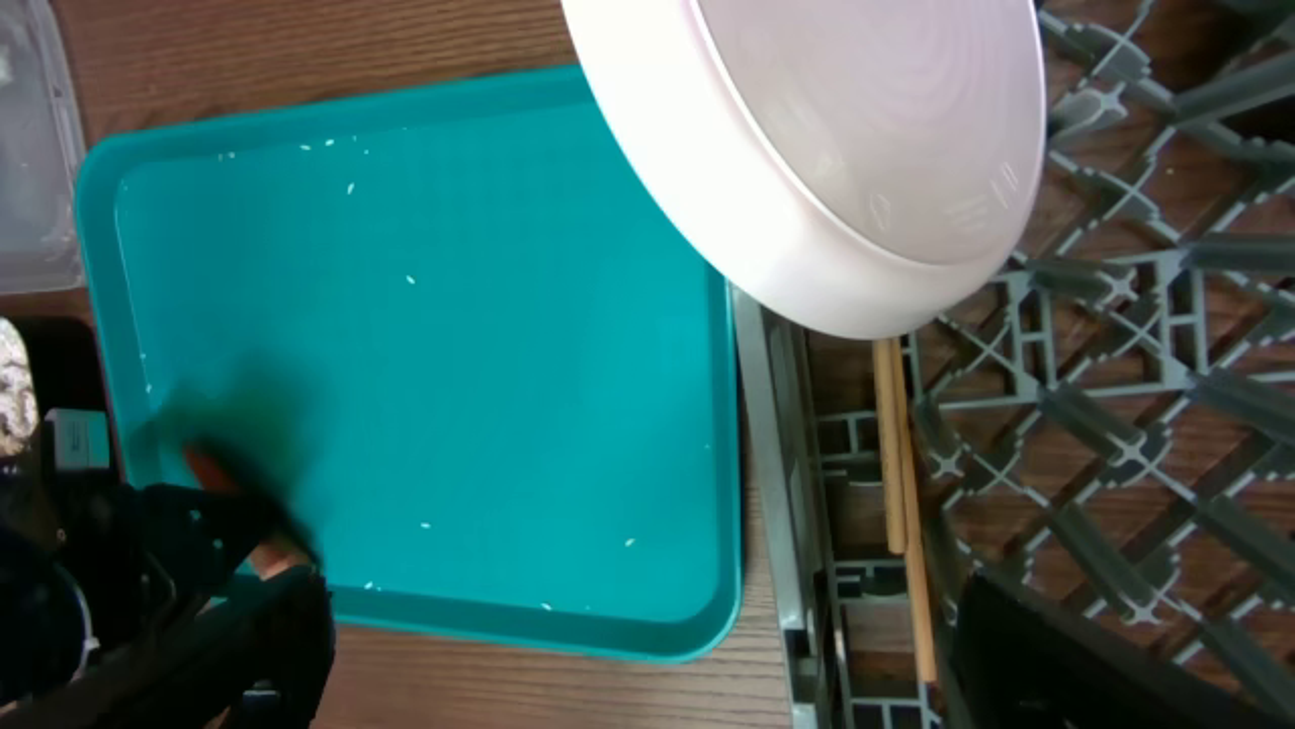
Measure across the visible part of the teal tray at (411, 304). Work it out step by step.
True size ≈ 30.4 cm
Opposite edges: (377, 96), (459, 635)
Size in pixels = √((459 − 377)² + (635 − 96)²) = 545 px
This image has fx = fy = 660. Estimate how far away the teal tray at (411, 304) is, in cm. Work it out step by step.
Distance from the camera = focal length × true size ÷ size in pixels = 660 × 30.4 ÷ 545 = 36.8 cm
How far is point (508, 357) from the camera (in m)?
0.356
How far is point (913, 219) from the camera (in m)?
0.164
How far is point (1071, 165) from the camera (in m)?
0.255
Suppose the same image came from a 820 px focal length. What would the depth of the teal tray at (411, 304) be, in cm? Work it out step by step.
Distance from the camera = focal length × true size ÷ size in pixels = 820 × 30.4 ÷ 545 = 45.7 cm
